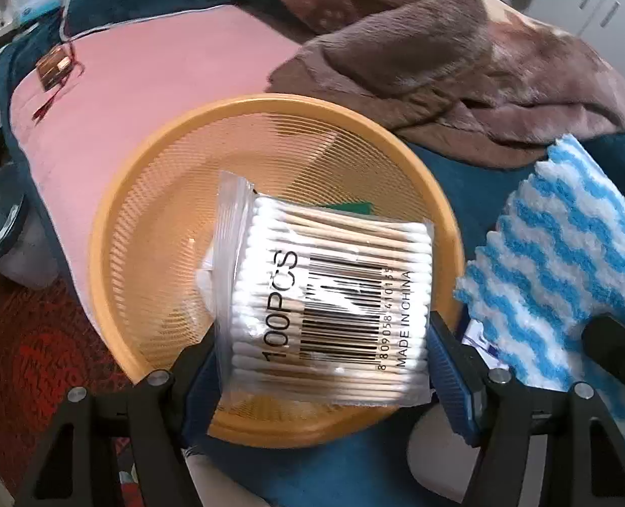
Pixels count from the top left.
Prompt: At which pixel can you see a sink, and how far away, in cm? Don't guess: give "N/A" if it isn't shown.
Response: N/A

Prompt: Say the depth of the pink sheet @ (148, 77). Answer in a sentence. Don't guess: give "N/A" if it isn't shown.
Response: The pink sheet @ (148, 77) has a depth from the camera of 38.3 cm.

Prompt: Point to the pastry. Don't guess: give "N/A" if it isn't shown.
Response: N/A

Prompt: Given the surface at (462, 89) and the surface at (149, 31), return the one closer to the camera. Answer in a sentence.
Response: In the comparison between the surface at (462, 89) and the surface at (149, 31), the closer to the camera is the surface at (462, 89).

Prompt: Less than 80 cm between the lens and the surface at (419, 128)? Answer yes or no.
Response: yes

